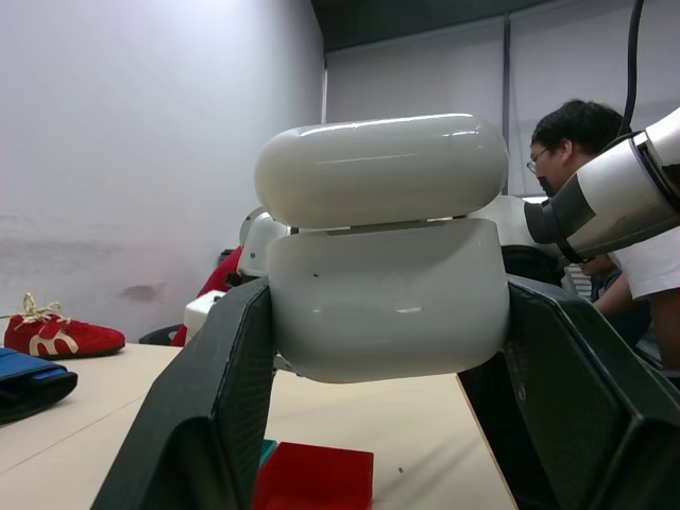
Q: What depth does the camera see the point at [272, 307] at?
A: Approx. 9.4 centimetres.
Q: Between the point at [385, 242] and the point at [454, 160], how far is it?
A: Approx. 2.2 centimetres.
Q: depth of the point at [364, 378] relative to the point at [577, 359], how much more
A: Approx. 2.6 centimetres.
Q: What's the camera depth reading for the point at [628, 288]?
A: Approx. 97.4 centimetres.
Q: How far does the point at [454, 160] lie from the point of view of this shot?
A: Approx. 8.1 centimetres.
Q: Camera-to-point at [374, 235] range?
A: Approx. 9.1 centimetres.
